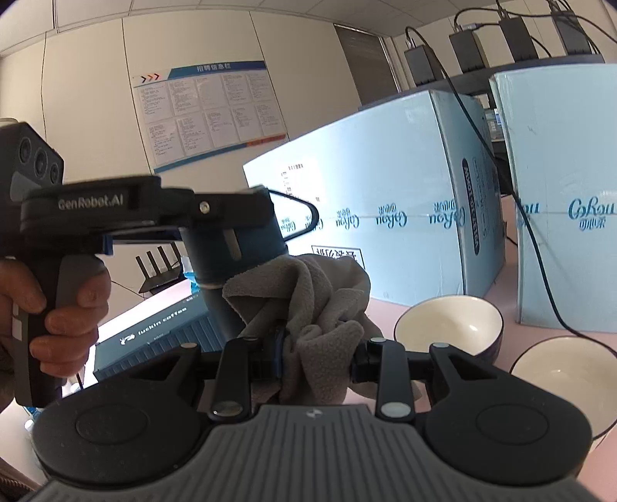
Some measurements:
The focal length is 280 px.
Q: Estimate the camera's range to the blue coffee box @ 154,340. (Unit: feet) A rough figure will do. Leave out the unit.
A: 1
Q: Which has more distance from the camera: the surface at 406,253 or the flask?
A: surface at 406,253
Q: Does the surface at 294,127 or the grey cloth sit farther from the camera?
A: surface at 294,127
